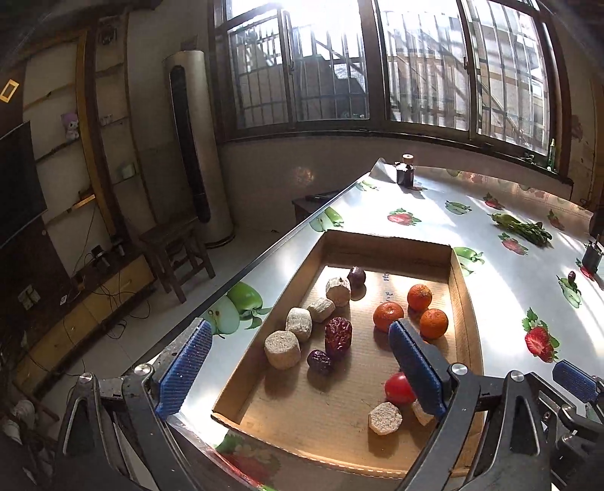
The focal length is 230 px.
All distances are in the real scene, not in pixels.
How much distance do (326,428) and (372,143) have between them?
1.429 meters

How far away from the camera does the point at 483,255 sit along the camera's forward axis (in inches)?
12.61

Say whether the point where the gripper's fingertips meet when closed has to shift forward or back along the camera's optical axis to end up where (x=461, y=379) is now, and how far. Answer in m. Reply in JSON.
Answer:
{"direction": "back", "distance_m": 0.074}

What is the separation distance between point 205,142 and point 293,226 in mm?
1011

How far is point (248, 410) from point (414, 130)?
1.552 m

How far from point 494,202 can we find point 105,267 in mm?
2004

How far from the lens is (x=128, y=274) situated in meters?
1.229

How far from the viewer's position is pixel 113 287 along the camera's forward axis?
3.686 feet

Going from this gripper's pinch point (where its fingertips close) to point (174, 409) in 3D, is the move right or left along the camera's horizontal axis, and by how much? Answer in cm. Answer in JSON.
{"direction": "left", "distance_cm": 4.6}

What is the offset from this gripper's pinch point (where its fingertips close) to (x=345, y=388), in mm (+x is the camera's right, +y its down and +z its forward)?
(40, 86, 52)

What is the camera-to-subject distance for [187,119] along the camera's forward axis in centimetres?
136.9

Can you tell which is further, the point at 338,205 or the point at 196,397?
the point at 338,205

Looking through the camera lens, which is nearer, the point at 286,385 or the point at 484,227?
the point at 286,385

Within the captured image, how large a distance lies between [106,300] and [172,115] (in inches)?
56.47

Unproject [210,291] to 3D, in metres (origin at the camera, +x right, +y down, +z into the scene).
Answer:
(-0.602, 0.247, 1.449)

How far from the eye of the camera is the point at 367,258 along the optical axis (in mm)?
344

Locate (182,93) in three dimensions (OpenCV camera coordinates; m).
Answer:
(-0.883, -1.195, 1.247)

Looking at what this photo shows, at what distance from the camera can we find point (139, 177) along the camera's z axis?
4.584 feet

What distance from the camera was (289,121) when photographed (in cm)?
154.3

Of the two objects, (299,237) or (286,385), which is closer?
(286,385)

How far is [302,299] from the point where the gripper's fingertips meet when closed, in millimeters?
158

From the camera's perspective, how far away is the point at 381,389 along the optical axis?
0.574 feet

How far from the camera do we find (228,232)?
2.008 metres

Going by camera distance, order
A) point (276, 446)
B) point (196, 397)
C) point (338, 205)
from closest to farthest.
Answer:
1. point (276, 446)
2. point (196, 397)
3. point (338, 205)

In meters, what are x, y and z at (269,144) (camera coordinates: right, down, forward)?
(-0.236, -0.831, 1.599)

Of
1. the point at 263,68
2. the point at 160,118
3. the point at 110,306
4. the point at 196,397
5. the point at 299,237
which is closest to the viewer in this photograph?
the point at 196,397

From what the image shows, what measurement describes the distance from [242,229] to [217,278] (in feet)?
2.366
